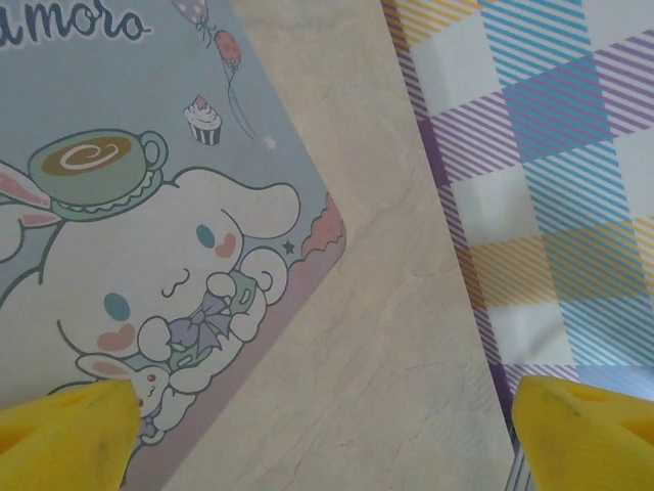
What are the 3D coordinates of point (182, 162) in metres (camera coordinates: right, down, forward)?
(-0.044, -0.027, 0.126)

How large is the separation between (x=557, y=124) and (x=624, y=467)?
0.456 metres

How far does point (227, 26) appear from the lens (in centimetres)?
14.9

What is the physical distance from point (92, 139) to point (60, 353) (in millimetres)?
55

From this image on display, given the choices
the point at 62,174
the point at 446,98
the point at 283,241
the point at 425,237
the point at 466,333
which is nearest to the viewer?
the point at 62,174

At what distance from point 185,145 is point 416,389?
302 mm

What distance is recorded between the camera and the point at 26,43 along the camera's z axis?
0.320 feet

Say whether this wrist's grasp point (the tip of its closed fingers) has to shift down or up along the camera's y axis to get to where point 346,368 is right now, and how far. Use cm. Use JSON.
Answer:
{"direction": "down", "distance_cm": 5.2}

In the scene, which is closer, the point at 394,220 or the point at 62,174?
the point at 62,174

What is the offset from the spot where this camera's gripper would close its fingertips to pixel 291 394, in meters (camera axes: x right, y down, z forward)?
(-0.019, 0.055, 0.151)

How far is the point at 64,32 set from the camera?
0.344ft

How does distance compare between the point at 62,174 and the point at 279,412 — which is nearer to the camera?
the point at 62,174

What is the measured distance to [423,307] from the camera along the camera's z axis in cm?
38.5

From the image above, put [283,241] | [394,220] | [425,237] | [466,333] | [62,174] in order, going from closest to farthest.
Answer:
[62,174]
[283,241]
[394,220]
[425,237]
[466,333]

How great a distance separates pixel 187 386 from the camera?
0.115 meters

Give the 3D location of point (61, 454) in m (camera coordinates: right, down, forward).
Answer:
(-0.044, 0.036, 0.068)

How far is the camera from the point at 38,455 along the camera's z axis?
0.063 meters

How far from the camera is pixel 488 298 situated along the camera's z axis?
53.8 centimetres

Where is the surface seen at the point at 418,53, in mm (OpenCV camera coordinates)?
(120, -237, 490)

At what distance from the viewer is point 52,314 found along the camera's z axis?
0.093 metres

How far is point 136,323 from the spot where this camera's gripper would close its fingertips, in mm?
55

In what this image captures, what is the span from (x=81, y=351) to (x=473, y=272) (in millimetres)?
515

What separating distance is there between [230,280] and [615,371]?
1.753 ft

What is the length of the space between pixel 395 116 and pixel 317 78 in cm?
12.1

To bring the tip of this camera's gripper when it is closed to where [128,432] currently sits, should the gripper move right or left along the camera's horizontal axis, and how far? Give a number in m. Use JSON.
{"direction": "left", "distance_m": 0.044}

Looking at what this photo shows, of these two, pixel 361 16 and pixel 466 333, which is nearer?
pixel 361 16

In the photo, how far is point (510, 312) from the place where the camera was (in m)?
0.527
